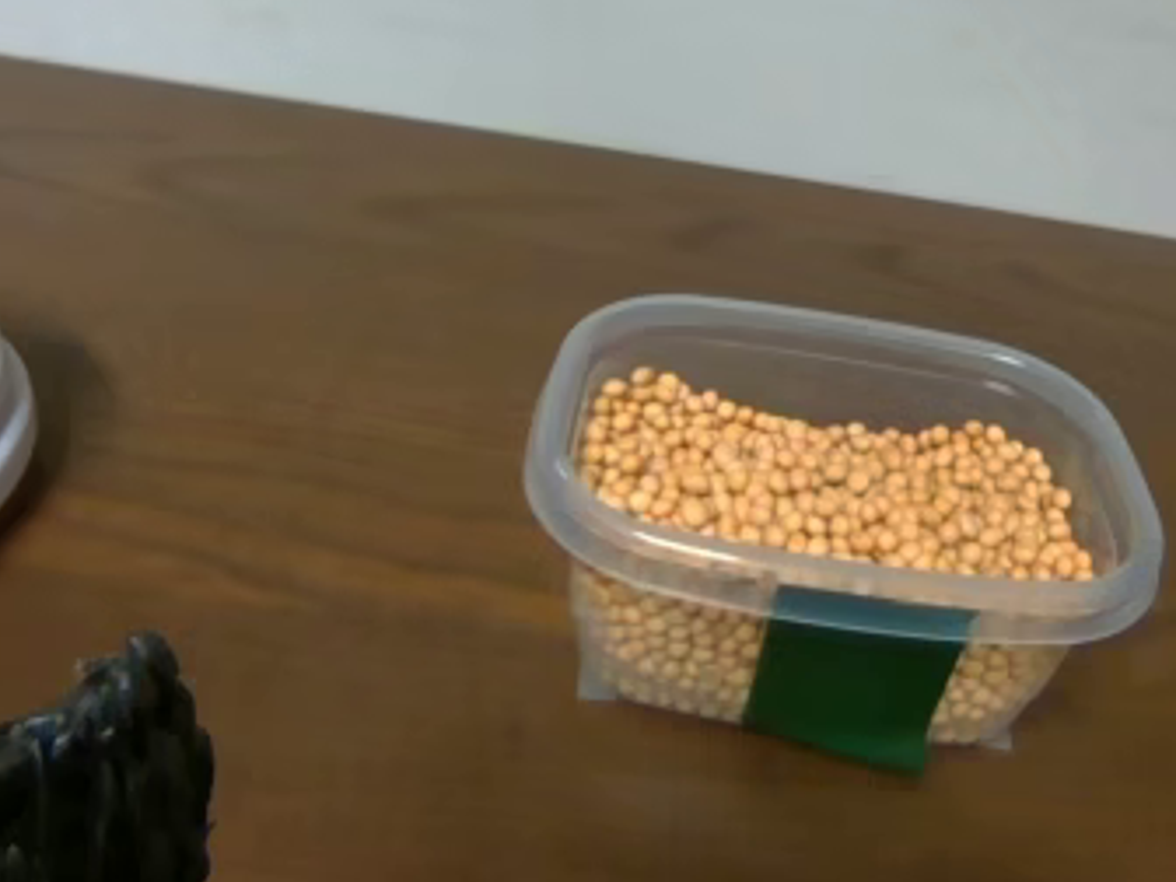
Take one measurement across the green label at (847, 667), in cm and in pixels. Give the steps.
Actual size ≈ 4.5 cm
Edge pixels: (766, 646), (938, 692)
Size in pixels = √((938 - 766)² + (692 - 646)²) = 178 px
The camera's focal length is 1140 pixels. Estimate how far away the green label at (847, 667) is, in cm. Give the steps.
Depth = focal length × actual size / size in pixels = 1140 × 4.5 / 178 = 28.8 cm
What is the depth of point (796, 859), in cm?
27.1
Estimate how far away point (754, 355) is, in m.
0.341
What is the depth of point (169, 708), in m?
0.092
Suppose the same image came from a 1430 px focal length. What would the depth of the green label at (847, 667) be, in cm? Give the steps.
Depth = focal length × actual size / size in pixels = 1430 × 4.5 / 178 = 36.2 cm
